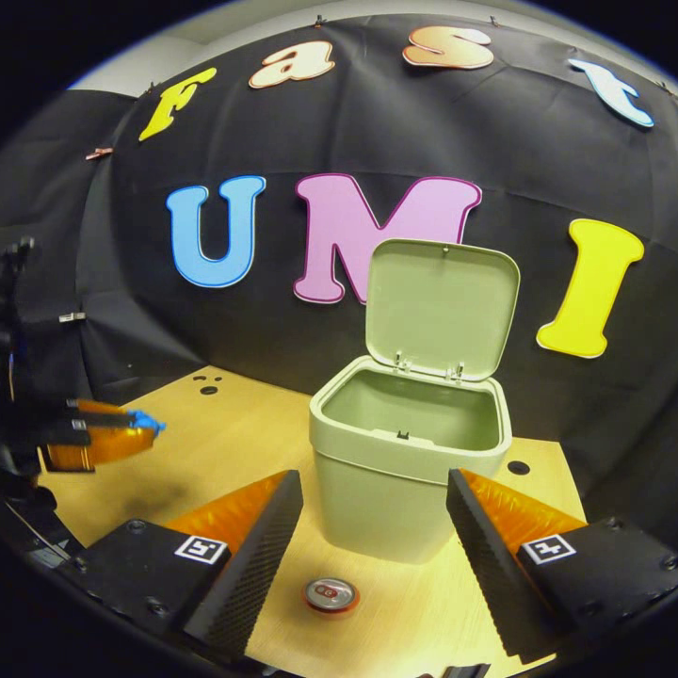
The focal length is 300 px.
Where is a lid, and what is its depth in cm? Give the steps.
Pixel: (443, 283)
Edges: (367, 295), (511, 320)
Span in the image = √((511 - 367)² + (320 - 295)²) = 146 px
Real span ≈ 18.8 cm
Depth = focal length × real span / span in the image = 300 × 18.8 / 146 = 38.6 cm
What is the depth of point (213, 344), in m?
0.796
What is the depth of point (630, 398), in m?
0.482
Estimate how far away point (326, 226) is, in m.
0.530
